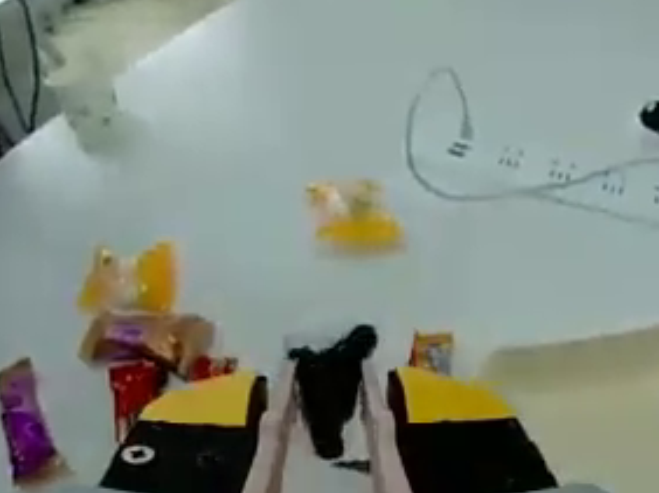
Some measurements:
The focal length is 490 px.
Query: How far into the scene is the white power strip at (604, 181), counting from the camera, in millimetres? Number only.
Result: 329
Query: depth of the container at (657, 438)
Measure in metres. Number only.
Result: 0.199
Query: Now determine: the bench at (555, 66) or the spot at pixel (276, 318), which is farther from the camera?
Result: bench at (555, 66)
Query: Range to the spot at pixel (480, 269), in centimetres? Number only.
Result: 30.3
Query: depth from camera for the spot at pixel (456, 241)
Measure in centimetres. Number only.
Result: 32.2
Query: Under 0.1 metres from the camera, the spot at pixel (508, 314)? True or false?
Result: False.
